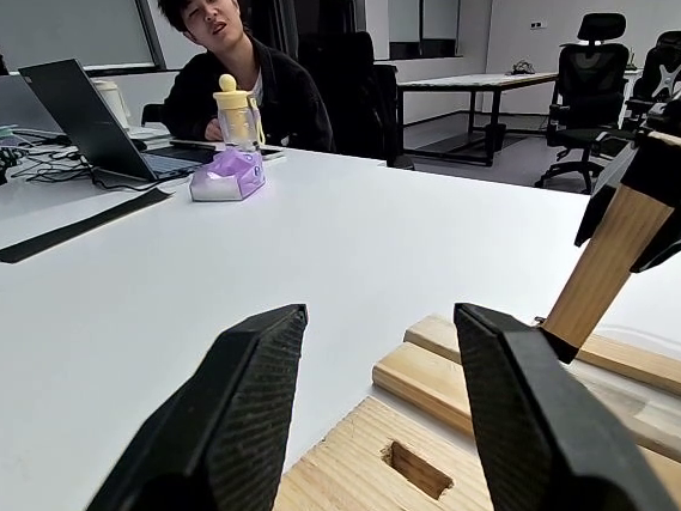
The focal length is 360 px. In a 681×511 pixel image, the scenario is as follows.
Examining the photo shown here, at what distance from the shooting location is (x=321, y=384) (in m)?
0.26

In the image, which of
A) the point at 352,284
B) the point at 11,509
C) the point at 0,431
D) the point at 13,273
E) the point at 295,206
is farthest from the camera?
the point at 295,206

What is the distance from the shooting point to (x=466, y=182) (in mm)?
658

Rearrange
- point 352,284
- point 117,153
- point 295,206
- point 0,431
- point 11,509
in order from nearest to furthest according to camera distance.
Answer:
point 11,509
point 0,431
point 352,284
point 295,206
point 117,153

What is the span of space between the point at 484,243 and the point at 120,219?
558mm

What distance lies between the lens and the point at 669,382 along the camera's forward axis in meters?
0.22

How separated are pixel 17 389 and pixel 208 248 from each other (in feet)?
0.80

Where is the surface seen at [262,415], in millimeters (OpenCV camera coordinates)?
(-15, 32, 71)

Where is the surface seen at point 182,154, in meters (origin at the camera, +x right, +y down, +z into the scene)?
(-0.404, -0.255, 1.002)

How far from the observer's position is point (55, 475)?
21.6 centimetres

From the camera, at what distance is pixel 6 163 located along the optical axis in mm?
1003

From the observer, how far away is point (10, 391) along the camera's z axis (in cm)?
28.4

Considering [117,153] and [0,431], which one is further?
[117,153]

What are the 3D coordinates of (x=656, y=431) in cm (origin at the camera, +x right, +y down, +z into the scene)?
(18.6, 10.3, 19.1)

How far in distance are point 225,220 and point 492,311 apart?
21.29 inches

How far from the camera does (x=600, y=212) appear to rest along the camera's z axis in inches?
7.84

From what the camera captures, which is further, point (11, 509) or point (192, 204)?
point (192, 204)

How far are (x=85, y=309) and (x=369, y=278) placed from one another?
0.29 meters

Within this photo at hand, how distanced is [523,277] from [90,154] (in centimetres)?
97.9

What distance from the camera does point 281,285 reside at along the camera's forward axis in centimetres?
39.3

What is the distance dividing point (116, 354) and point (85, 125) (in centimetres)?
70.6

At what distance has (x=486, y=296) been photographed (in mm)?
342
